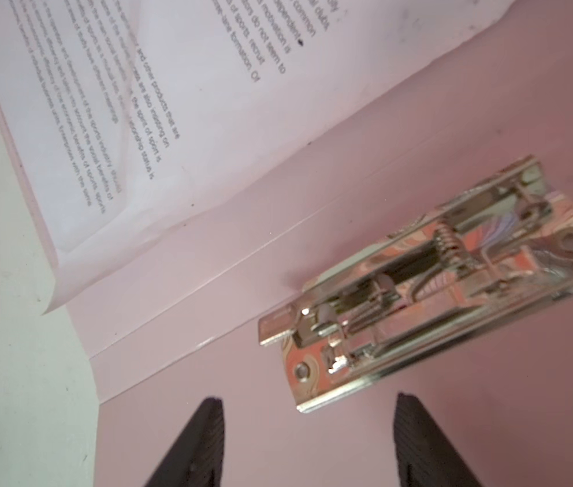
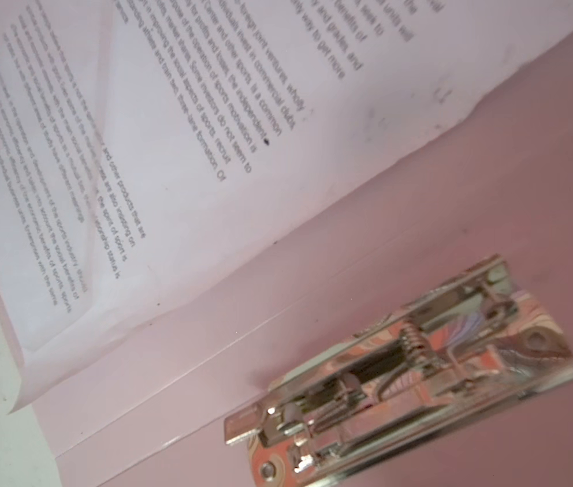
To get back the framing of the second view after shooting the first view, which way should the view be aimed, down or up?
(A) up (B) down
A
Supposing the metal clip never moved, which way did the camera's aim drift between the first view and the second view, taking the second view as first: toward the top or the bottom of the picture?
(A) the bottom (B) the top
A
